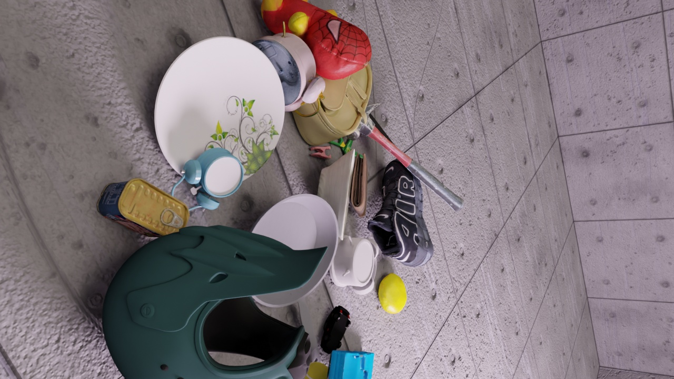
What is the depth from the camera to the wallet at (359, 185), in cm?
103.2
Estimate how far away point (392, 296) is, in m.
1.10
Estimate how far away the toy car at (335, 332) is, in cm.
94.4
